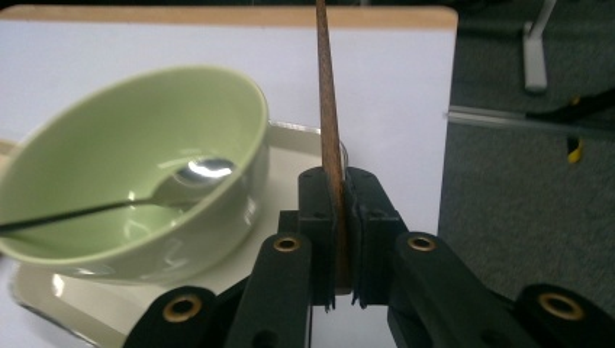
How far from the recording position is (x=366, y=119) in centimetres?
23.2

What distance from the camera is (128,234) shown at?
0.576ft

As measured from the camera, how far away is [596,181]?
3.009 ft

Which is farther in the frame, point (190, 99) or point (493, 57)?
point (493, 57)

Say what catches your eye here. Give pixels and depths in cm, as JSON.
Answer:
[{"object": "metal spoon", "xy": [192, 177], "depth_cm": 18.2}]

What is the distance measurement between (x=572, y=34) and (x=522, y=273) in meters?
1.243

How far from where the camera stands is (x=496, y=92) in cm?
120.4

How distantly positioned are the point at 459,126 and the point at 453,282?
1.209m

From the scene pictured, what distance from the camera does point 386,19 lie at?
1.212 ft

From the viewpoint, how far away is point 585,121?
103.4cm

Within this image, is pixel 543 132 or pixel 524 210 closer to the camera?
pixel 524 210

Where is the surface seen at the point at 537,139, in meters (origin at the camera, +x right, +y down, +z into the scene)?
(0.770, -0.113, 1.046)

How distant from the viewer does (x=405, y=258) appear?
6.5 centimetres

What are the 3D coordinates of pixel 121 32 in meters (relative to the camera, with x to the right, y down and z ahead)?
(-0.238, -0.181, 0.400)

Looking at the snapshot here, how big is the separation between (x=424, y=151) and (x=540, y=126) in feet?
3.711

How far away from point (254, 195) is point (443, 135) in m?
0.138

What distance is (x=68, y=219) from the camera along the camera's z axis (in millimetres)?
151

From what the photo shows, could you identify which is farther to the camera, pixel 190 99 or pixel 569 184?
pixel 569 184
